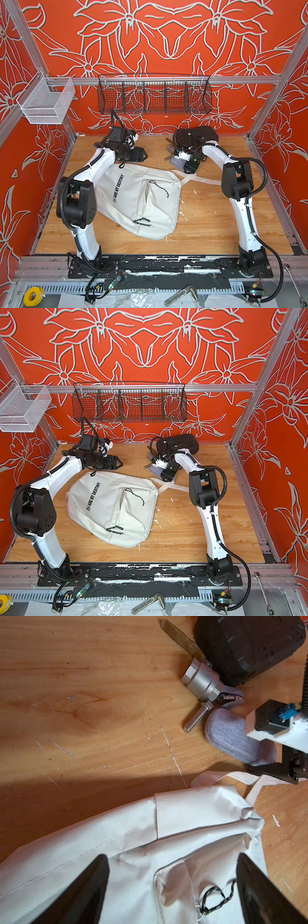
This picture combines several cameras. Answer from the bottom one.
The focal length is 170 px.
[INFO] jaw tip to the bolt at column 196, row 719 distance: 23.2 centimetres.
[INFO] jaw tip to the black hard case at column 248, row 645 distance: 33.1 centimetres.
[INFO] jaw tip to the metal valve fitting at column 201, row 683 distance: 25.4 centimetres.
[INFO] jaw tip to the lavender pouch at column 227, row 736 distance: 23.5 centimetres.
